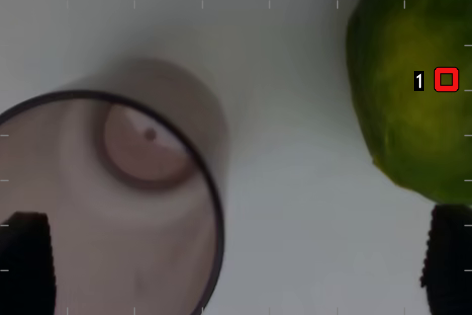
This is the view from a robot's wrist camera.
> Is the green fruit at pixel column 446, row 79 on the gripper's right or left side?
right
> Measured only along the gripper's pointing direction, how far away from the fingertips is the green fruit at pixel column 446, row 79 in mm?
54
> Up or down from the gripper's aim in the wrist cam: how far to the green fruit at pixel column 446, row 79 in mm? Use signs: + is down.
-9
